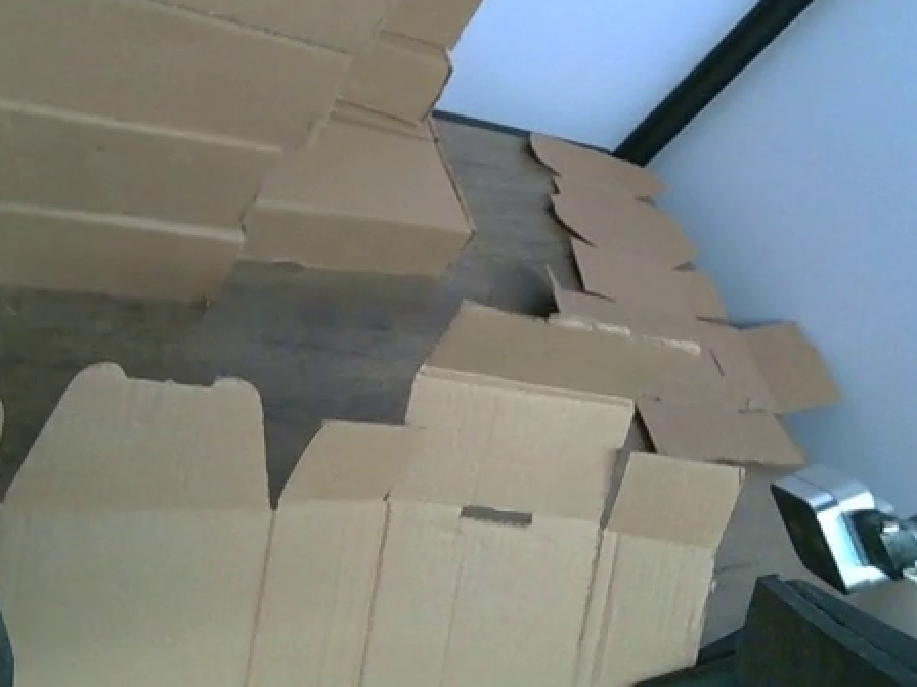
Before grasping the paper box at x=1, y=29, what lateral and vertical alignment move is needed?
a) right: 14 cm, down: 5 cm b) left: 14 cm, up: 5 cm c) left: 14 cm, down: 5 cm d) right: 14 cm, up: 5 cm
Answer:
b) left: 14 cm, up: 5 cm
Would the gripper still be short of the paper box at x=1, y=29 after advancing 50 cm in the direction it points?
a) Yes b) No
Answer:
b) No
